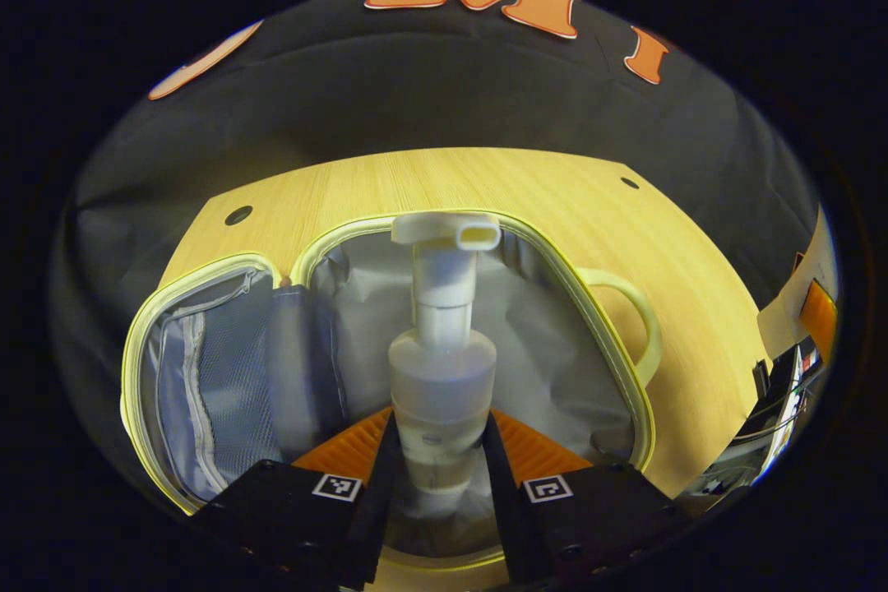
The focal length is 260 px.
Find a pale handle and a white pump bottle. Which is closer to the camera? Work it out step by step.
Pale handle: at (598, 278), depth ≈ 21.6 cm
White pump bottle: at (441, 354), depth ≈ 9.4 cm
Compare the depths: 9.4 < 21.6
Closer to the camera: white pump bottle
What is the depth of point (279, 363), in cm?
15.1
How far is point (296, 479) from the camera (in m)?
0.058
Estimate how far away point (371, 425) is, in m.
0.117
